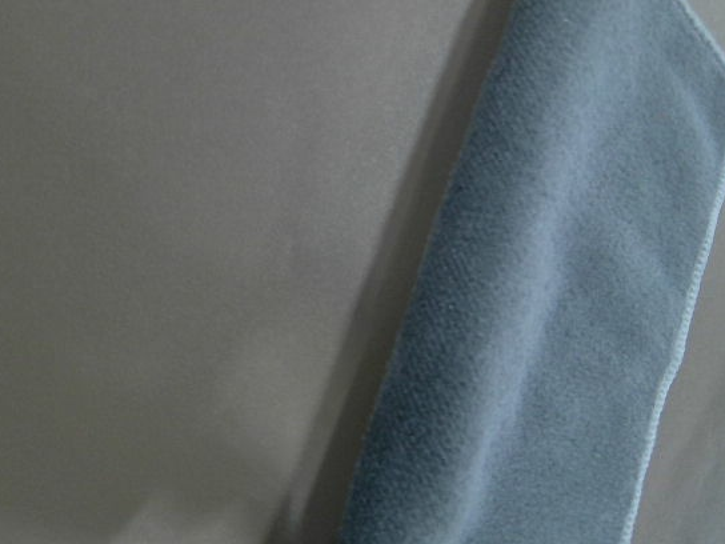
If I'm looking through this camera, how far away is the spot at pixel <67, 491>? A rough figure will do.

0.14 metres, roughly.

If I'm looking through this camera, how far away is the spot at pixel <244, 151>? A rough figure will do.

0.16 metres, roughly.

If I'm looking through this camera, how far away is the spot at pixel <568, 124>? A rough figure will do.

0.20 metres, roughly.

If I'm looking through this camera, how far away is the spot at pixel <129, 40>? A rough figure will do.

0.15 metres, roughly.

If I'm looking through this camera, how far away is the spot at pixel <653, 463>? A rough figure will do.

0.24 metres, roughly.

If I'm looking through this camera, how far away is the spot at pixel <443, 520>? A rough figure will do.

0.17 metres, roughly.

